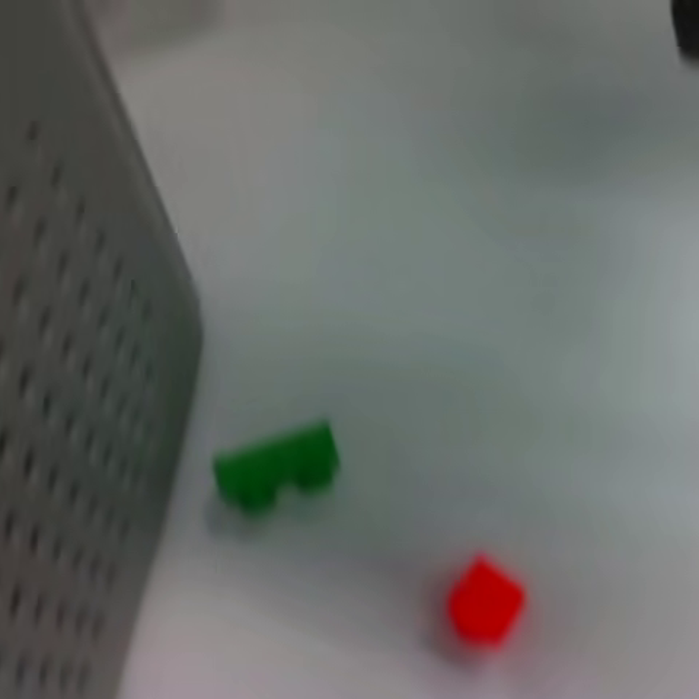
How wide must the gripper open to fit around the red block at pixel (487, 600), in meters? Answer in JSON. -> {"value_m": 0.017}
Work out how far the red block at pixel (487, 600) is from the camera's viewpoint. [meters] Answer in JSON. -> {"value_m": 0.220}
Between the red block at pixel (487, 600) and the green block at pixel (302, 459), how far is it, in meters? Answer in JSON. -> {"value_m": 0.058}
